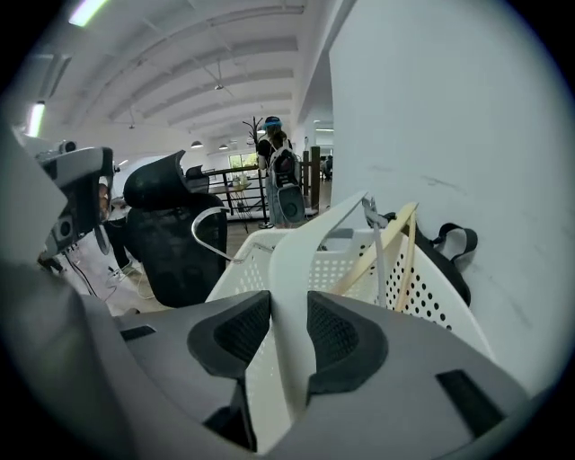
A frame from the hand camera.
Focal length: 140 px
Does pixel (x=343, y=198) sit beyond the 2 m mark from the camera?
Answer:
no
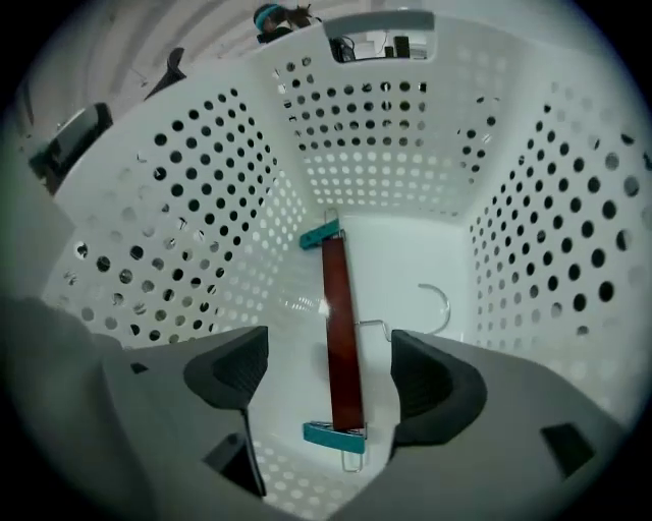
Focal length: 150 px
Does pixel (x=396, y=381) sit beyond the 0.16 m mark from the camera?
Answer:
no
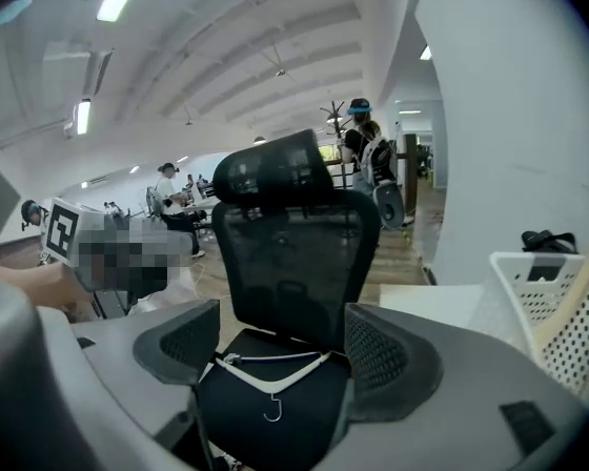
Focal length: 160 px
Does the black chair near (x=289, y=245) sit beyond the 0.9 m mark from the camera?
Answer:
no
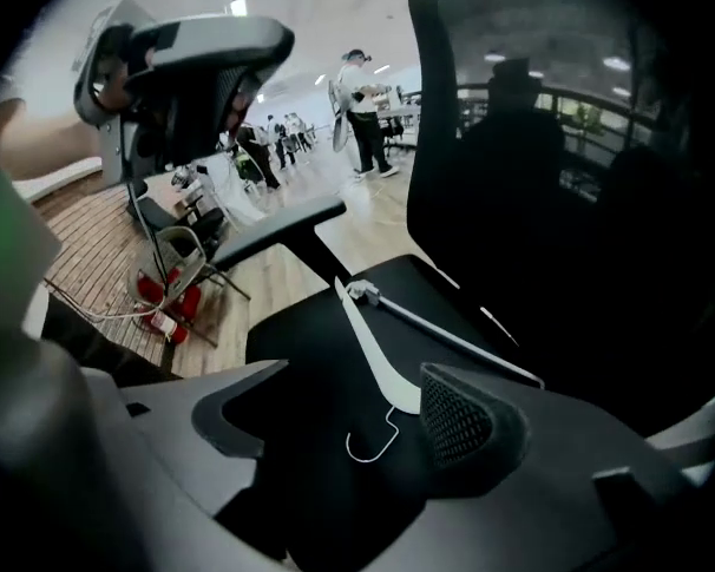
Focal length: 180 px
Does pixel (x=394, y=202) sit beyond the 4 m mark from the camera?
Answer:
no
